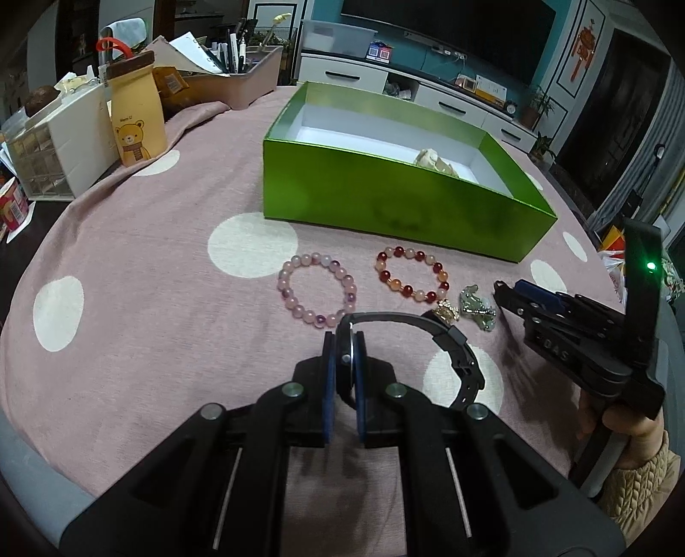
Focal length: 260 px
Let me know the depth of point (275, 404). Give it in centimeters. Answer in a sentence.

Point (275, 404) sits 6.5 cm from the camera.

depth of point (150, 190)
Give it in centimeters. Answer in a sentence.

From the viewpoint of this photo, point (150, 190) is 20.9 cm away.

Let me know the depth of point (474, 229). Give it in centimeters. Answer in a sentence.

In camera coordinates, point (474, 229) has a depth of 21.5 cm.

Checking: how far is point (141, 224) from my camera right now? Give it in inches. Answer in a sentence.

The distance from the camera to point (141, 224) is 7.2 in.

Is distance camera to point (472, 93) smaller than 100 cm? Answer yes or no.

no

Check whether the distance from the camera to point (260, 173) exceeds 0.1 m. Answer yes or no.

yes

